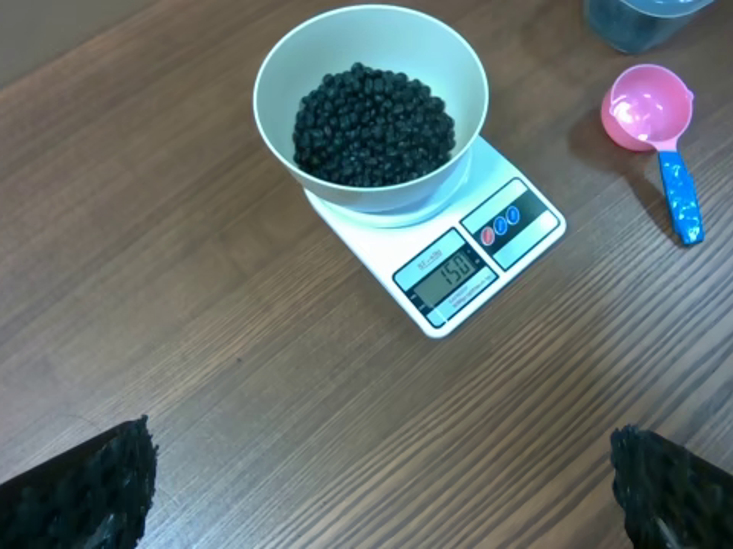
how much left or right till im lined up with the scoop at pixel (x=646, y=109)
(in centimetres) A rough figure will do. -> right 22 centimetres
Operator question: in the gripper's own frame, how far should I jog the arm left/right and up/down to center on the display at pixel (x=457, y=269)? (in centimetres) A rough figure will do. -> right 5 centimetres; down 10 centimetres
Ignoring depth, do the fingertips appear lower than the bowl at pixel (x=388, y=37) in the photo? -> yes
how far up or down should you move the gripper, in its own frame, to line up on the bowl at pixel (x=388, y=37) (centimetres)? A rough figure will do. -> up 7 centimetres
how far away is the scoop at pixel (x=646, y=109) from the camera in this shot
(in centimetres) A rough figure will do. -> 43 centimetres
